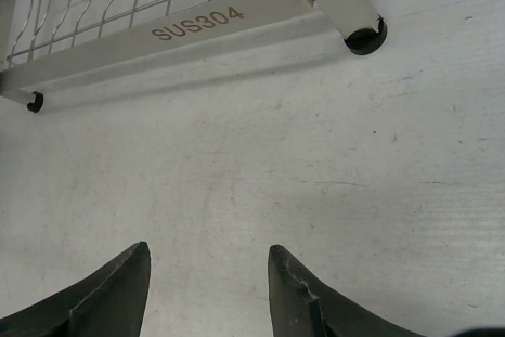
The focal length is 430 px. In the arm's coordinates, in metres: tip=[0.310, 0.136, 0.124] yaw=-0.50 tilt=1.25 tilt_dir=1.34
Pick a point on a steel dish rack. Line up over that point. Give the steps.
Steel dish rack: pixel (72, 7)
Where the gripper would land: (336, 280)
Error right in the image: about -0.279 m
Error up in the image: about 0.310 m
Image right, in the arm's axes = (cos(yaw), sin(yaw)) = (cos(-0.50), sin(-0.50)) = (0.878, -0.479)
Image up, in the arm's axes = (-sin(yaw), cos(yaw)) = (0.479, 0.878)
Move = error right * image right + error up * image up = -0.279 * (0.878, -0.479) + 0.310 * (0.479, 0.878) = (-0.096, 0.406) m
Goal = tip + move = (0.310, 0.136) + (-0.096, 0.406) = (0.214, 0.542) m
Length of the move = sqrt((-0.096)^2 + 0.406^2) = 0.417 m
Already lined up (within 0.02 m)? 0.417 >= 0.02, so no
